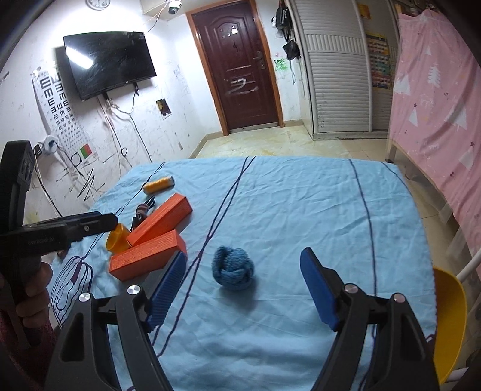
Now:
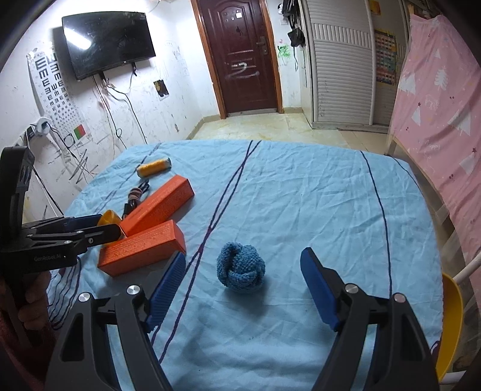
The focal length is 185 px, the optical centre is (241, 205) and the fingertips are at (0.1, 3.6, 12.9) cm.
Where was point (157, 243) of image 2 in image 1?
[162, 249]
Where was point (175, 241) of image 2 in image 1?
[177, 248]
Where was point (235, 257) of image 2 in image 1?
[226, 257]
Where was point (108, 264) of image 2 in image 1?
[118, 269]
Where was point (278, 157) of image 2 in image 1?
[270, 171]
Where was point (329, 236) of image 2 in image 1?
[315, 239]
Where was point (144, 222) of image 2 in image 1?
[150, 233]
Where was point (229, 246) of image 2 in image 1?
[221, 248]
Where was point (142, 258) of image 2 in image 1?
[148, 264]
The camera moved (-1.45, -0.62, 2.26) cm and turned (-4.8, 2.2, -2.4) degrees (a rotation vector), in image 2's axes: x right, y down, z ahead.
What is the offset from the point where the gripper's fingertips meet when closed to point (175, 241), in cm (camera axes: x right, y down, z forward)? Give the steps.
In image 1: (177, 248)
Lens distortion: small
With the camera's turn undone = (177, 248) rotated by (4.8, -2.2, 2.4) degrees = (169, 230)
Parallax in y = 230 − 241 = -11 px
Pixels from centre = 230 − 205 = 25 px
Depth = (focal length × move down − pixels from centre × move ahead) / parallax = (185 × (-0.62) − 25 × 2.26) / (-11) = (-114.7 − 56.5) / (-11) = -171.2 / (-11) = 15.6 cm
Right of the camera ≈ -5.9 cm
Down from the camera ≈ 3.3 cm
Offset = (right, down, depth) − fingertips = (-5.9, 3.3, 15.6) − (0.1, 3.6, 12.9) = (-6.0, -0.3, 2.7) cm
Is that point where the fingertips would close? no
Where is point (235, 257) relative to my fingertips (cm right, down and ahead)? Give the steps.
In image 1: (226, 257)
Lens distortion: small
With the camera's turn undone = (226, 257) rotated by (4.8, -2.2, 2.4) degrees = (217, 240)
Parallax in x = 217 − 235 = -18 px
Pixels from centre = 217 − 241 = -24 px
Depth = (focal length × move right − pixels from centre × move ahead) / parallax = (185 × (-1.45) − (-24) × 2.26) / (-18) = (-268.25 − (-54.24)) / (-18) = -214.01 / (-18) = 11.9 cm
Right of the camera = (x − centre x) × depth / focal length = (235 − 241) × 11.9 / 185 = -0.4 cm
Down from the camera = (y − centre y) × depth / focal length = (257 − 205) × 11.9 / 185 = 3.3 cm
Offset = (right, down, depth) − fingertips = (-0.4, 3.3, 11.9) − (0.1, 3.6, 12.9) = (-0.5, -0.3, -1.0) cm
Is that point where the fingertips would close? yes
